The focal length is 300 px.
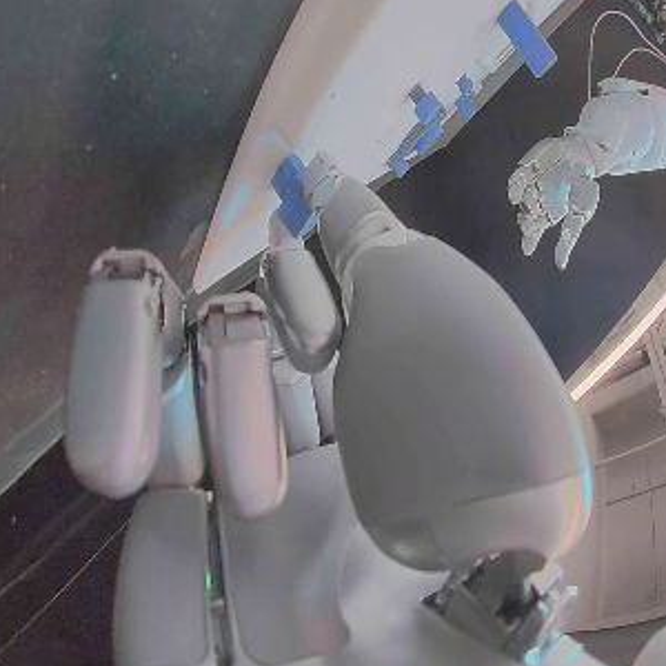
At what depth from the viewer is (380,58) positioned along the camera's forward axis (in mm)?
78

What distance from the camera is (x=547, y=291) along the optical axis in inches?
43.72

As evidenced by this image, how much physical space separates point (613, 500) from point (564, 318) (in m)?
1.854

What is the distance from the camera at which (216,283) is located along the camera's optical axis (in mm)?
207

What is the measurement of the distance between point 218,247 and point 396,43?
0.119 meters

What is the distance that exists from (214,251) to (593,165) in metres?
0.432

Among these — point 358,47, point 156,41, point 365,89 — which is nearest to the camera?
point 156,41

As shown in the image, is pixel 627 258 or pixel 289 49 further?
pixel 627 258

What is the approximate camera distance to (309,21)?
60mm

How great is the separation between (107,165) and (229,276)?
6.34 inches

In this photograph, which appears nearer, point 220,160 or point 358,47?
point 358,47

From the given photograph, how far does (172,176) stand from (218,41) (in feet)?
0.133

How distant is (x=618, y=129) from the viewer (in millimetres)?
216

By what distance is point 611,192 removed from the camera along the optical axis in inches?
33.21

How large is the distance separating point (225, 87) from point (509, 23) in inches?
5.76

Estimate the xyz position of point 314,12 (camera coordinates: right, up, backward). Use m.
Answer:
(-0.007, 0.065, -0.058)

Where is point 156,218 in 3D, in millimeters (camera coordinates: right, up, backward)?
(-64, 30, -94)

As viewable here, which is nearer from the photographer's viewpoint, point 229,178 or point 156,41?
point 156,41

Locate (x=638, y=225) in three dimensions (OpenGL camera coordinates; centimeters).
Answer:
(134.0, 31.5, -83.9)

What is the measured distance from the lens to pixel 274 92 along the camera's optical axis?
7.7cm

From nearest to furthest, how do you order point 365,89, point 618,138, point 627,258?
point 365,89, point 618,138, point 627,258

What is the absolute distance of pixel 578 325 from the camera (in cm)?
111.5

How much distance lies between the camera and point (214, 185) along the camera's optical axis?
0.347 feet
